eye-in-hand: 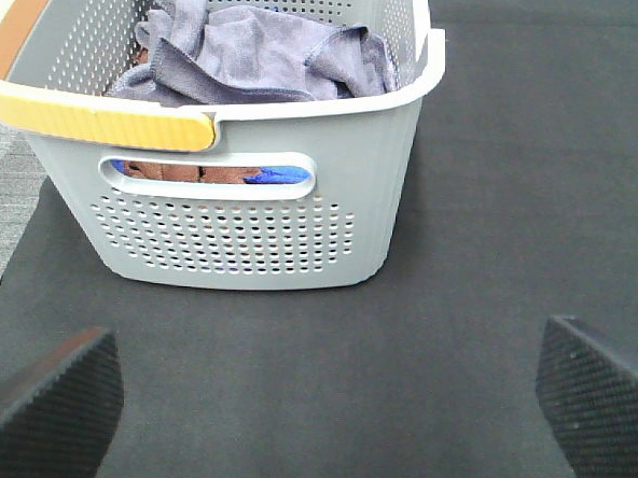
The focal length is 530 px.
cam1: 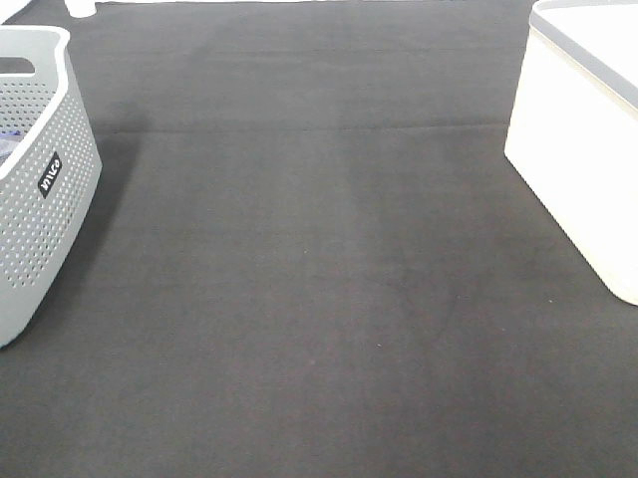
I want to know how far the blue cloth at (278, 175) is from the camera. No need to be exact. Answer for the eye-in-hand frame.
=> 40 cm
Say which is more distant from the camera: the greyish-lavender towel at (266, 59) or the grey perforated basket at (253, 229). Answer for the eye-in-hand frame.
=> the greyish-lavender towel
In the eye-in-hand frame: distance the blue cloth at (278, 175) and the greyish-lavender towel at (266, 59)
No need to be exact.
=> 16 cm
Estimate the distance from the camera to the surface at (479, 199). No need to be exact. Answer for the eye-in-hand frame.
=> 48 cm
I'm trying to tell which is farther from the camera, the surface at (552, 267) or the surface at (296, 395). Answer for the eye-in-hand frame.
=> the surface at (552, 267)
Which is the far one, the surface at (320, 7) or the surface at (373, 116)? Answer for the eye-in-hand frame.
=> the surface at (320, 7)
